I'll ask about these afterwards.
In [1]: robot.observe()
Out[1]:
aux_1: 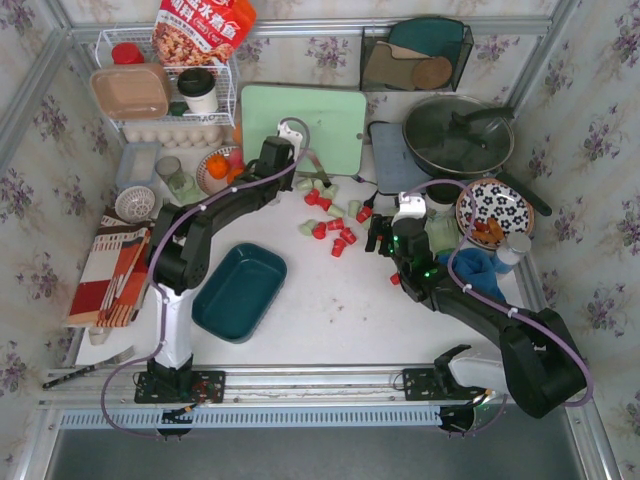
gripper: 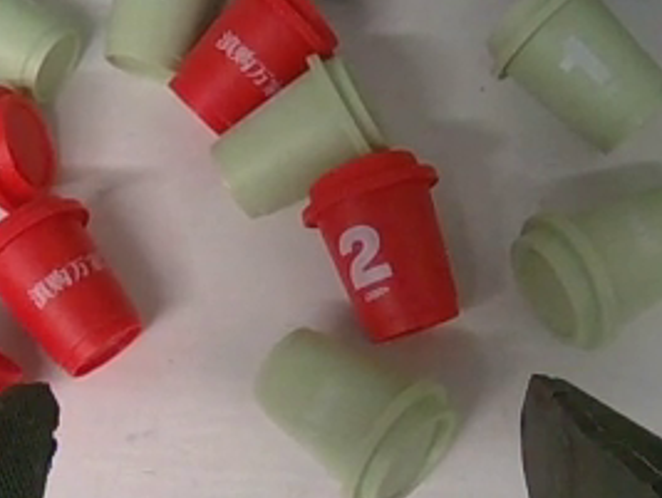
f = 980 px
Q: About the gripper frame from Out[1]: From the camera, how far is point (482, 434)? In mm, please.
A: 249
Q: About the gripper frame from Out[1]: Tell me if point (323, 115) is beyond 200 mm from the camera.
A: yes
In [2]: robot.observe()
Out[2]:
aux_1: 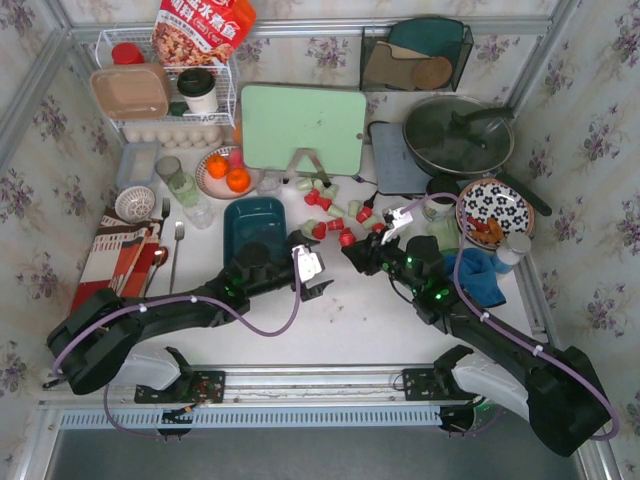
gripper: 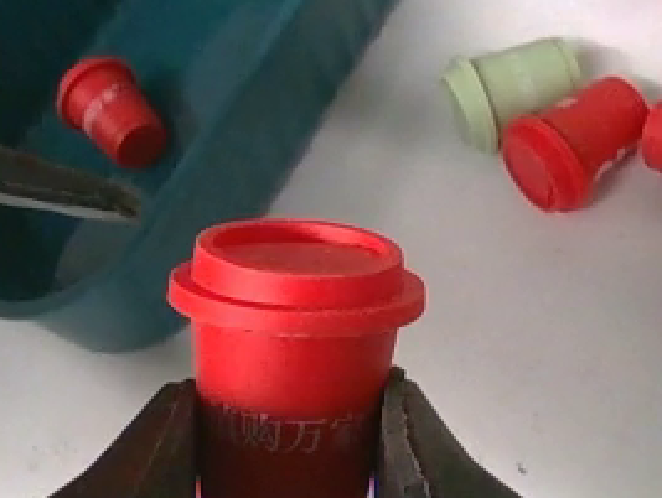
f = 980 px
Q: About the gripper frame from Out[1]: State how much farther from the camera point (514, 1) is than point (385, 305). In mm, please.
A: 49
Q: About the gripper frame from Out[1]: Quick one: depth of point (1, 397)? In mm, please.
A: 132
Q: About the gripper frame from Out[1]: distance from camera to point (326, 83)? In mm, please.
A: 250
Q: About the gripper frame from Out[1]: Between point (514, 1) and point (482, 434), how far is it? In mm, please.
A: 127
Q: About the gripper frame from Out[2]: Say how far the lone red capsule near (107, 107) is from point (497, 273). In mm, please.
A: 176
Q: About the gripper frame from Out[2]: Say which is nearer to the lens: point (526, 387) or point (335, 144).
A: point (526, 387)
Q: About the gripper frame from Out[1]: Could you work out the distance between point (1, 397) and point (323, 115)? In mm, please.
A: 139
